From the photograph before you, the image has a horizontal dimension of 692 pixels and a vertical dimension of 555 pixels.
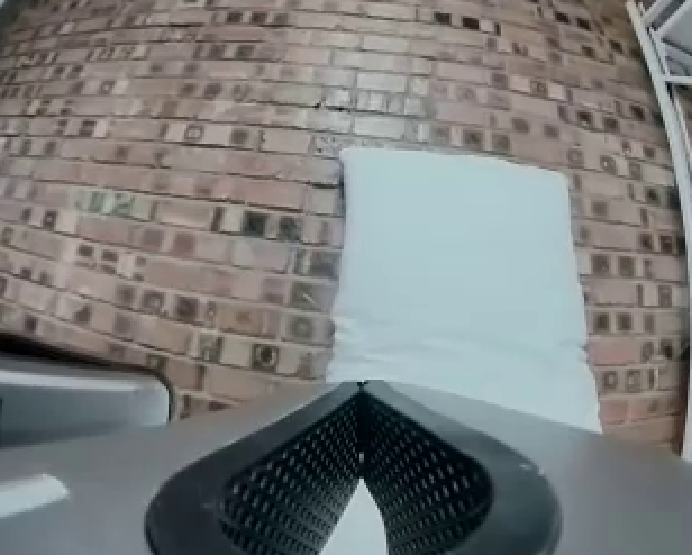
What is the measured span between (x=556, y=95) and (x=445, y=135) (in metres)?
0.328

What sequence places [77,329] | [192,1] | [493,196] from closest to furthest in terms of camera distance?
[493,196], [77,329], [192,1]

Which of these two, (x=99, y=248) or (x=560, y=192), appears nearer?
(x=560, y=192)

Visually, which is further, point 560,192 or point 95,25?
point 95,25

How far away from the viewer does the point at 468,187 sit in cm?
44.8

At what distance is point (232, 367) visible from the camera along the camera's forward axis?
612 mm

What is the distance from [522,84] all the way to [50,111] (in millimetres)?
1257

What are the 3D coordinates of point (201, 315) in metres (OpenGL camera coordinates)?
(-0.274, -0.077, -0.624)

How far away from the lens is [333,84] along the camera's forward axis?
672 millimetres

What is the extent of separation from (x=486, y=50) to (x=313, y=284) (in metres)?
0.698

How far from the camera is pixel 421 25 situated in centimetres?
68.7

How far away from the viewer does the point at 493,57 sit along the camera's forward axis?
2.205ft

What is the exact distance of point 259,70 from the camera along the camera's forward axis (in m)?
0.682

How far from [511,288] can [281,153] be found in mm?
503

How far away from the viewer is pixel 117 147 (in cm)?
67.1

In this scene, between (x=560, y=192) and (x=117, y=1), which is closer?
(x=560, y=192)

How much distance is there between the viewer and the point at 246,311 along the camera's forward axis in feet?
2.043

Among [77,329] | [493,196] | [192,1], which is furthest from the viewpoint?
[192,1]

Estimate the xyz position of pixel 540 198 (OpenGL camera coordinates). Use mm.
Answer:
(291, 110, -451)

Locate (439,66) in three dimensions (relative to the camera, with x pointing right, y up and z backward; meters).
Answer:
(0.218, 0.487, -0.671)

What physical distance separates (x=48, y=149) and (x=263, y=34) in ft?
2.113

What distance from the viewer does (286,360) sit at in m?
0.611

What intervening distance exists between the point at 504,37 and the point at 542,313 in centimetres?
73.4
